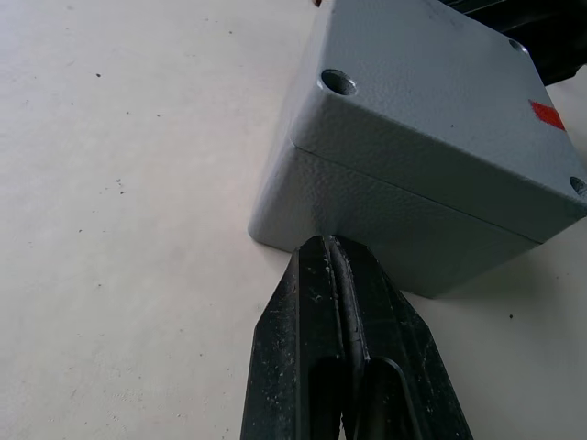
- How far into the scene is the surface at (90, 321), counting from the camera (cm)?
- Estimated at 8.6 centimetres.
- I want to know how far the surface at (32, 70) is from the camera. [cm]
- Approximately 12.2 centimetres.
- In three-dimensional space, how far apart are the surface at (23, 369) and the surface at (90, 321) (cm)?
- Approximately 1.5 centimetres.
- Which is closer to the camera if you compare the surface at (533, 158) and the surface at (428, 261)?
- It looks like the surface at (533, 158) is nearer.
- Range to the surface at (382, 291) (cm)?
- It's 7.1 centimetres away.
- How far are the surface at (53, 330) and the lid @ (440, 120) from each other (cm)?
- Straight line: 9.8 centimetres.
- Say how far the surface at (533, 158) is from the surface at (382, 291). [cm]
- Approximately 4.4 centimetres.
